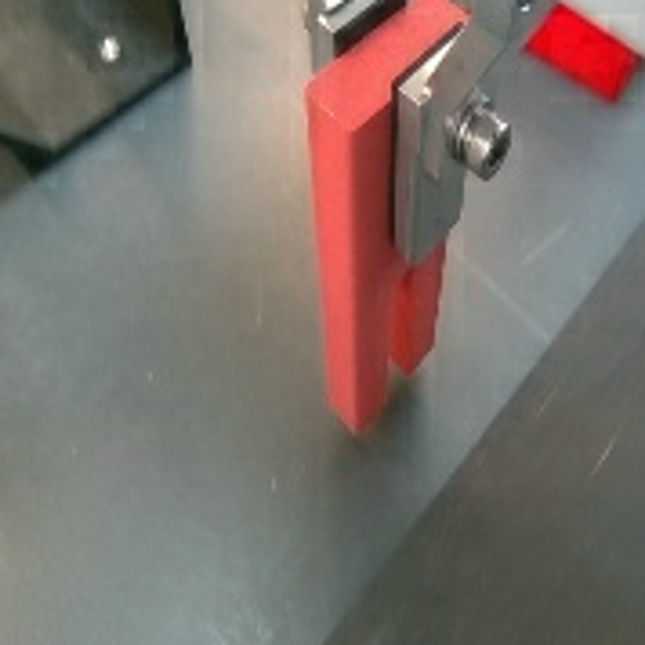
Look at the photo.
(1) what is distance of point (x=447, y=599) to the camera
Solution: approx. 0.151 m
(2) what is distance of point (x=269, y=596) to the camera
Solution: approx. 0.185 m
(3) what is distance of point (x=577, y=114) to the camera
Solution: approx. 0.272 m
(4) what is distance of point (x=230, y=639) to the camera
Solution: approx. 0.181 m
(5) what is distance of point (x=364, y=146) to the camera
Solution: approx. 0.120 m
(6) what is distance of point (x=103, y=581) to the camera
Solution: approx. 0.191 m
